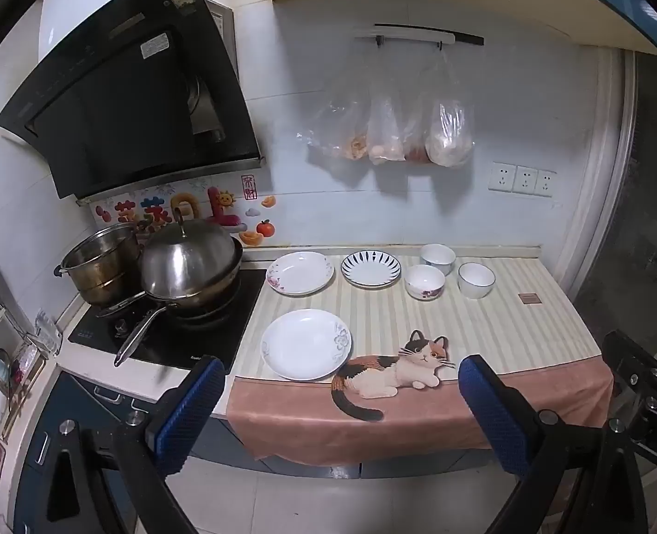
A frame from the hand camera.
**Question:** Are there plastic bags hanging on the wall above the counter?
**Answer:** Yes, several clear plastic bags are hanging on the wall.

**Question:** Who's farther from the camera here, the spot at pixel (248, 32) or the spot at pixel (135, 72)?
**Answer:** Looks like the spot at pixel (248, 32).

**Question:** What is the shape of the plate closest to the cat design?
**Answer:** Round.

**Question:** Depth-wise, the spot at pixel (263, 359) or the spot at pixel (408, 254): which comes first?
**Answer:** That's the spot at pixel (263, 359).

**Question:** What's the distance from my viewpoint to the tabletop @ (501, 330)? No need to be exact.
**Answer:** I'd estimate 67 cm.

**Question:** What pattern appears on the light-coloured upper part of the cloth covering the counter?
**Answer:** It has a pattern of pale stripes.

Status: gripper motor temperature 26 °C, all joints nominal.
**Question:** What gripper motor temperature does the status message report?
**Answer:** 26 °C.

